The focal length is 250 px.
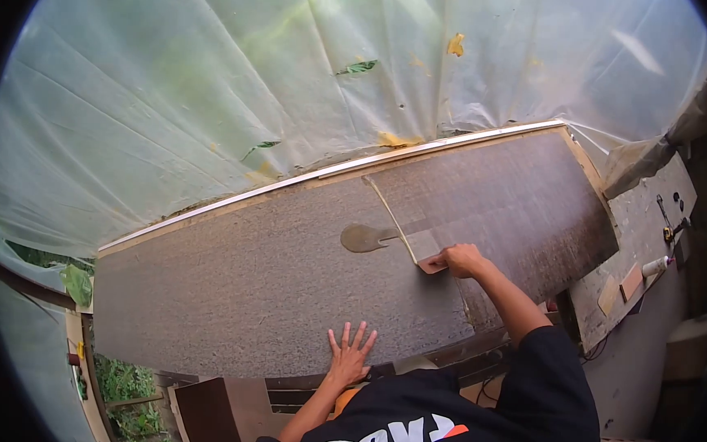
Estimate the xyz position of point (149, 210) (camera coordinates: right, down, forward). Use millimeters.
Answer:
(-833, -30, 767)

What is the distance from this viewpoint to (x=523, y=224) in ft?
2.04

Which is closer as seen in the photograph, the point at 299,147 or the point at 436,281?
the point at 436,281

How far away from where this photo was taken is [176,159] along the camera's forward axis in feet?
1.83

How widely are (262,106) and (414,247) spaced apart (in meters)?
0.52

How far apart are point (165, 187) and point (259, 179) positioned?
0.35 metres

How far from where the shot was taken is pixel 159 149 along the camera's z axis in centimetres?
47.8

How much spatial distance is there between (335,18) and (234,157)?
46.1cm

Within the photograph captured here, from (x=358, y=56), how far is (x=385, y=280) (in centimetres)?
53.1

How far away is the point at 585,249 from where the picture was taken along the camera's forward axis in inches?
21.36

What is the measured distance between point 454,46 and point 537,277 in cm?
64.4

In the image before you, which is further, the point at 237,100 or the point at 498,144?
the point at 498,144

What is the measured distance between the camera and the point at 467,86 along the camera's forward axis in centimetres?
57.9

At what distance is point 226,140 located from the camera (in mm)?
543

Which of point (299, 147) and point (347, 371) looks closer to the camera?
point (347, 371)

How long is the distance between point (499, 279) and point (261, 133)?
0.63 meters

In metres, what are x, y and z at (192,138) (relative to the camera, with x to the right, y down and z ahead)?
(-0.384, -0.187, 0.480)

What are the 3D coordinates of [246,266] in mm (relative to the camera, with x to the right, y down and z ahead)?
(-326, 141, 712)

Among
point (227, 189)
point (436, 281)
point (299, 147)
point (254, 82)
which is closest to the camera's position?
point (254, 82)

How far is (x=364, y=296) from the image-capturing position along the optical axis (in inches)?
24.84

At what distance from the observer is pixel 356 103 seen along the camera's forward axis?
1.796 ft

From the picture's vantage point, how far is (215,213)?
805 millimetres

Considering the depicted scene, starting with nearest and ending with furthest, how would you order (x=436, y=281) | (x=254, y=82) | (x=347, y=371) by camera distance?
1. (x=254, y=82)
2. (x=347, y=371)
3. (x=436, y=281)
